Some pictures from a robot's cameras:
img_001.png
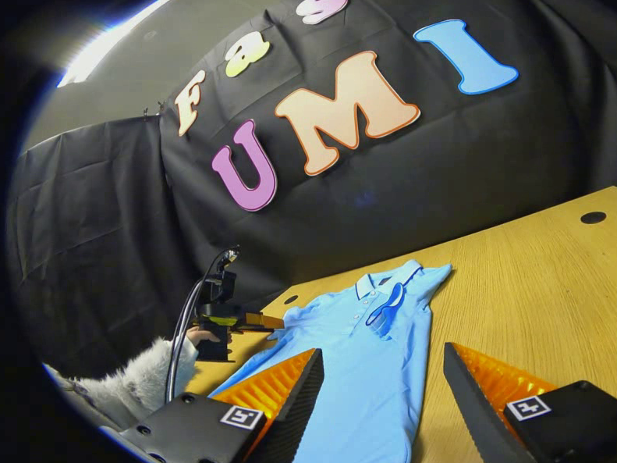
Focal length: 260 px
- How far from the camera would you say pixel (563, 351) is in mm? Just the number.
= 107
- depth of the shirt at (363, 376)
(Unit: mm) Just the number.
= 262
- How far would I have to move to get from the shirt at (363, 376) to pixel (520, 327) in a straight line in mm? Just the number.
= 204
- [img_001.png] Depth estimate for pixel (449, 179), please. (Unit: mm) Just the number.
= 514
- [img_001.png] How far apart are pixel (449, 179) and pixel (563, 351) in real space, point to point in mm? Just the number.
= 503
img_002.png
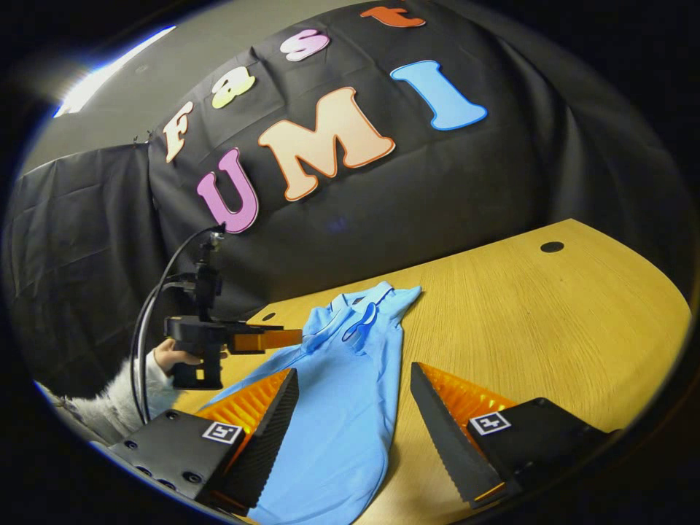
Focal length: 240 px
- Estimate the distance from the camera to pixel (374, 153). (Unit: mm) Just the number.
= 569
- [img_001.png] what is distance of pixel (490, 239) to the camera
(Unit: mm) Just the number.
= 429
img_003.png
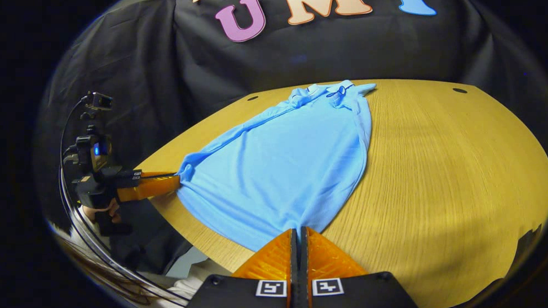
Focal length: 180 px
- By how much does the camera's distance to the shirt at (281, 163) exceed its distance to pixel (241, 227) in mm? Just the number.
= 84
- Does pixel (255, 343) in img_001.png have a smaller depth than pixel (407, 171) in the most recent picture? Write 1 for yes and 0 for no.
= 0
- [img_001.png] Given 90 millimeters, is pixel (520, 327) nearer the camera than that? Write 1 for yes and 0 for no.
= 0
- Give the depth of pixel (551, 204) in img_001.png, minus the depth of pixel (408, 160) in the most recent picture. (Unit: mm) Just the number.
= 206
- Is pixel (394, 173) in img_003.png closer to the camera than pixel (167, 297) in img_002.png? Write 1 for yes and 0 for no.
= 1
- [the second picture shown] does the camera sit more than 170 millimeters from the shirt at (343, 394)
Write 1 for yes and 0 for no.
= 1
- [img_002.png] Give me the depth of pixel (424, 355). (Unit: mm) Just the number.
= 279
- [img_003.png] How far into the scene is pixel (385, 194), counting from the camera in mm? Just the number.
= 151
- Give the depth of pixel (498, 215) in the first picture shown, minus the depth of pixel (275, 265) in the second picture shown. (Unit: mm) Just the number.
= -323
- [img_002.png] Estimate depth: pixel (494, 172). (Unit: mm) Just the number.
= 480
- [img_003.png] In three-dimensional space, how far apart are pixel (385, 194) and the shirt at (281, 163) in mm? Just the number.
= 153
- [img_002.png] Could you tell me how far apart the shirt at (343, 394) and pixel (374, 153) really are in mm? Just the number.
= 619
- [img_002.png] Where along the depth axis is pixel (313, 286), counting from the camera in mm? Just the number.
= 787
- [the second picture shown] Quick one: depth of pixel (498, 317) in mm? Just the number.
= 275
